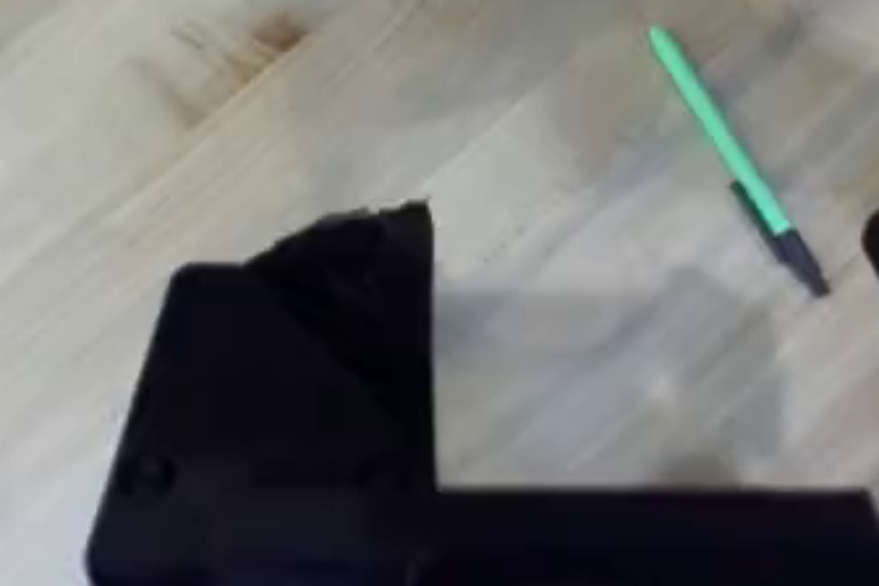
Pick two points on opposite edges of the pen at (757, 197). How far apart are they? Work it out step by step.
True size ~ 14.4 cm
Edges: (649, 30), (819, 294)
Apparent size = sqrt((819 - 649)**2 + (294 - 30)**2) = 314 px
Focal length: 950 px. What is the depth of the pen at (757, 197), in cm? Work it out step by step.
Depth = focal length * true size / apparent size = 950 * 14.4 / 314 = 43.6 cm
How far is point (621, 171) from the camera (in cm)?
44.7
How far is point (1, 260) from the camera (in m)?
0.438
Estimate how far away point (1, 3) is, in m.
0.463
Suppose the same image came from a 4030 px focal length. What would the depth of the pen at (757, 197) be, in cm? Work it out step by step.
Depth = focal length * true size / apparent size = 4030 * 14.4 / 314 = 184.8 cm
